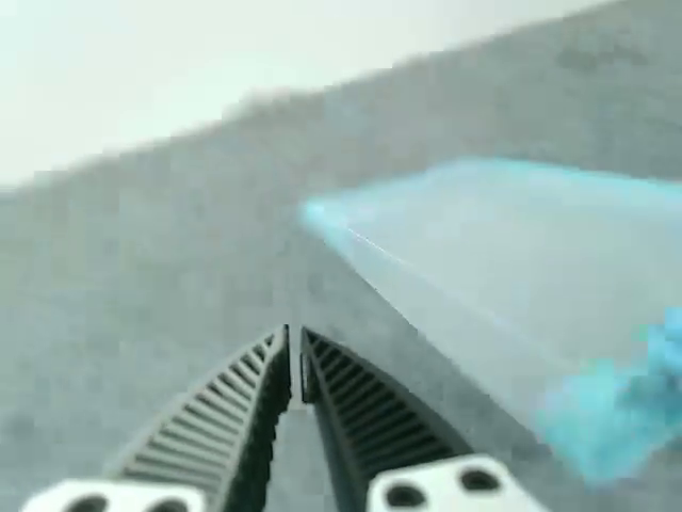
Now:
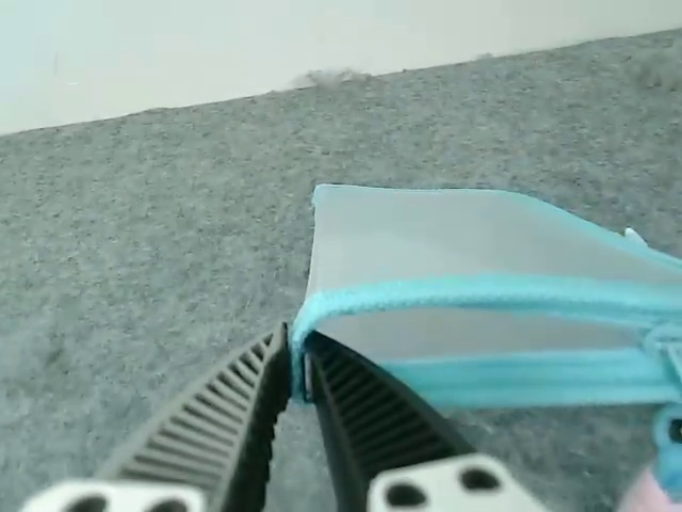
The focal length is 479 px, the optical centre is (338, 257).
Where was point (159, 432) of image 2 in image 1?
on the gripper
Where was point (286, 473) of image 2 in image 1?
hidden
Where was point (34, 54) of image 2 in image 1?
out of view
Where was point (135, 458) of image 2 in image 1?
on the gripper
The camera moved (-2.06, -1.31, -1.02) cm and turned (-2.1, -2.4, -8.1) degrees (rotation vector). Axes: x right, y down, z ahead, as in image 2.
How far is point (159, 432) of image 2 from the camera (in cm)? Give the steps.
Same point in image 1: it moves with the camera, so can't triangulate
Estimated depth ~ 8.8 cm
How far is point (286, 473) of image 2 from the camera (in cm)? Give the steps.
Same point in image 1: hidden, so can't triangulate
Estimated depth ~ 20.8 cm
